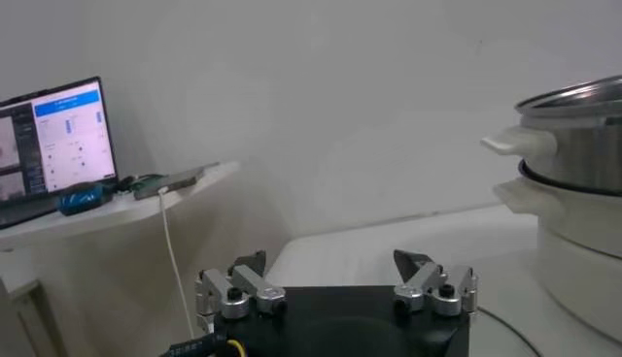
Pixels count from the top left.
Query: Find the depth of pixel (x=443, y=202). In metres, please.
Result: 0.683 m
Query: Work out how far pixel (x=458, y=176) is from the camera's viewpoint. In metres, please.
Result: 0.664 m
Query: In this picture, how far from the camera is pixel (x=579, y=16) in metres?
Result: 0.559 m
